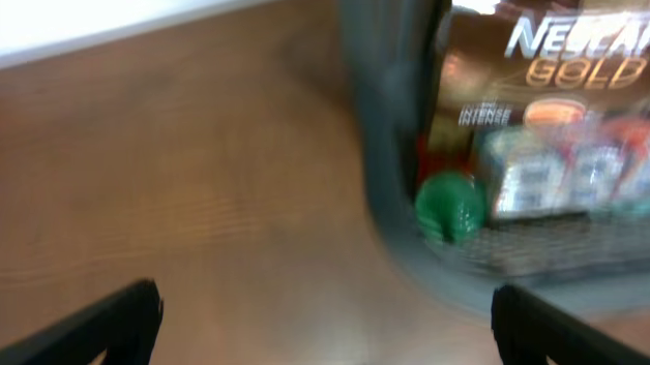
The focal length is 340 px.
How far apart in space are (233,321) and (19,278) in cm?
31.8

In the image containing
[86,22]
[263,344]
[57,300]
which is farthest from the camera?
[86,22]

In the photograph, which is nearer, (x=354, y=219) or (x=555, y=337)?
(x=555, y=337)

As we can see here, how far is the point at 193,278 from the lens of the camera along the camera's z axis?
0.449 metres

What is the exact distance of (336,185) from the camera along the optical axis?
0.454 meters

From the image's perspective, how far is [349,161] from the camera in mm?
458

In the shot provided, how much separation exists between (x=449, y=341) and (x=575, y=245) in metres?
0.198

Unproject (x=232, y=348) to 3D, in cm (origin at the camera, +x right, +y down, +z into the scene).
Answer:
(-11.9, 21.4, 42.9)

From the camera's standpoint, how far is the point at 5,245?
48.2cm

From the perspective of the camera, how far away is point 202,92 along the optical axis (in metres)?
0.496

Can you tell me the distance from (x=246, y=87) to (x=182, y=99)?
0.098 meters

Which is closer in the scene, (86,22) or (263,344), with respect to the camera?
(263,344)

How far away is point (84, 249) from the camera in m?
0.470

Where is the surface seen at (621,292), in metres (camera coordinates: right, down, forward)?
(0.358, 0.133, 0.400)

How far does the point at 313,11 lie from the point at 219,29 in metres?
0.145

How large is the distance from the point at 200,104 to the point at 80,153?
19.4 centimetres

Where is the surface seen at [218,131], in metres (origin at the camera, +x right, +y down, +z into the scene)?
(-0.152, -0.073, 0.483)

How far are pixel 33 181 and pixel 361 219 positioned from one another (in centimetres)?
48.7

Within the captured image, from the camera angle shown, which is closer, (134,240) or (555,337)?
(555,337)

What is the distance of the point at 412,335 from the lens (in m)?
0.413

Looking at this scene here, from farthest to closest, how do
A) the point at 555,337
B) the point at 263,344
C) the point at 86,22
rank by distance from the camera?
the point at 86,22 → the point at 263,344 → the point at 555,337

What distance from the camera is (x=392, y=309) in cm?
42.0

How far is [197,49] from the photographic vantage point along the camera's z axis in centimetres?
50.9
